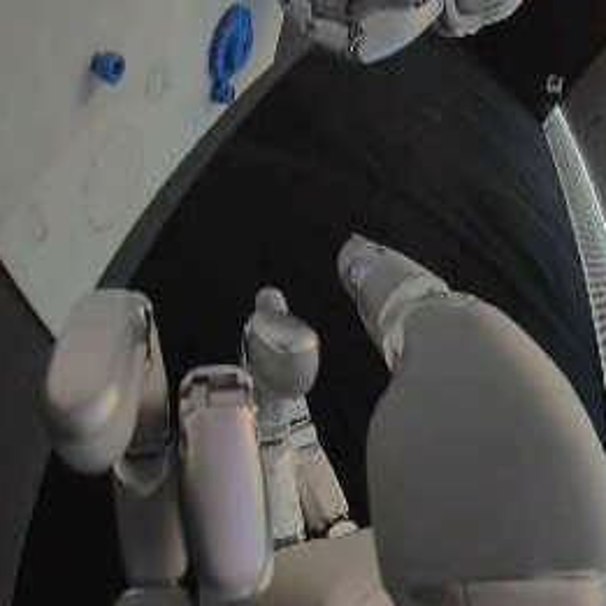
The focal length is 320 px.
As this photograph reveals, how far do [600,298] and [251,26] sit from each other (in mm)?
2229

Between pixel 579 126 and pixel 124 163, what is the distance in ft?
9.618

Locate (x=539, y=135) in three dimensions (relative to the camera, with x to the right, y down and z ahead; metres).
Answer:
(1.829, -1.159, 1.927)

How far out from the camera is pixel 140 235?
0.299m

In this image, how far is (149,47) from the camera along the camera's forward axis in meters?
0.177

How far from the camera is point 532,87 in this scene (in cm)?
194.0

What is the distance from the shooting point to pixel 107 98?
0.542 feet

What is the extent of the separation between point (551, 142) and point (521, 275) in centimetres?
172.5

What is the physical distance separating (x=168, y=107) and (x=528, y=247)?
5.137 ft

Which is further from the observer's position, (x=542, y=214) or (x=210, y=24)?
(x=542, y=214)

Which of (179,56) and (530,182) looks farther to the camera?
(530,182)

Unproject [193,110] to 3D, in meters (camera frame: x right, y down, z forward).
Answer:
(-0.108, -0.149, 0.279)

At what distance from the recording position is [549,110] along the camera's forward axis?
2.013 meters

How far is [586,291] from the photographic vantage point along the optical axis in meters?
1.506

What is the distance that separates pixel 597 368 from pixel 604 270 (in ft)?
1.741

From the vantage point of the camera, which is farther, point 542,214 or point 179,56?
point 542,214

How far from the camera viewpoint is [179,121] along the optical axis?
26.5cm

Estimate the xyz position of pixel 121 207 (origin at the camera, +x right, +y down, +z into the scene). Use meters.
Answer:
(-0.150, -0.065, 0.236)

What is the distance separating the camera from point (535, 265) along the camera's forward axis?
4.058 ft

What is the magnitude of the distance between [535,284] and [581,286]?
2.441ft

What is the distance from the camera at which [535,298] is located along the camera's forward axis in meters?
1.156
